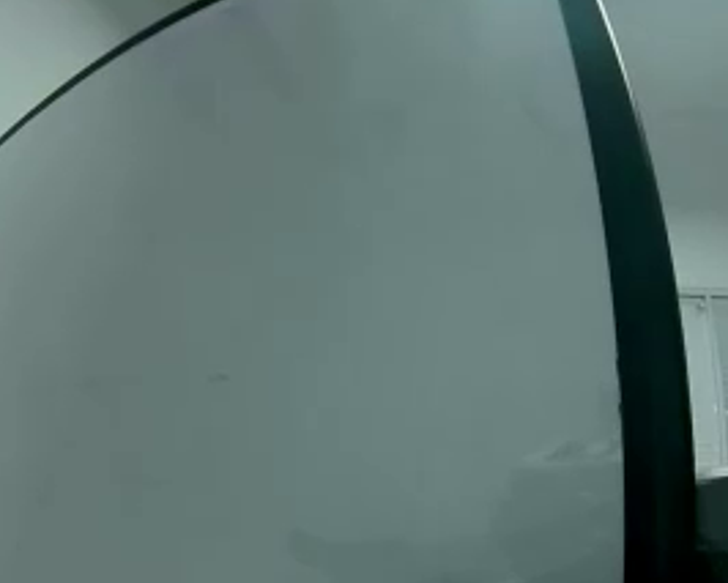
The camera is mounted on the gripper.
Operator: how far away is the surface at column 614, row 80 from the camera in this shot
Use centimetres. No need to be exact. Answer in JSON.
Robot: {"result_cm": 15}
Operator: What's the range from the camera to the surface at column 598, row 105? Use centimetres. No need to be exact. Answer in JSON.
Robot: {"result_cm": 14}
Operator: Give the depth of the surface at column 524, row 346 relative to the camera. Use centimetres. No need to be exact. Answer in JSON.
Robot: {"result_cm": 11}
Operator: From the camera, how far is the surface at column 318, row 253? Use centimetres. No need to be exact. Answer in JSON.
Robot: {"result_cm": 16}
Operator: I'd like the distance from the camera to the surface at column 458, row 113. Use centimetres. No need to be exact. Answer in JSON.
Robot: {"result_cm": 16}
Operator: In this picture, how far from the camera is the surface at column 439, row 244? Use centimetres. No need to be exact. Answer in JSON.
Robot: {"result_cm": 14}
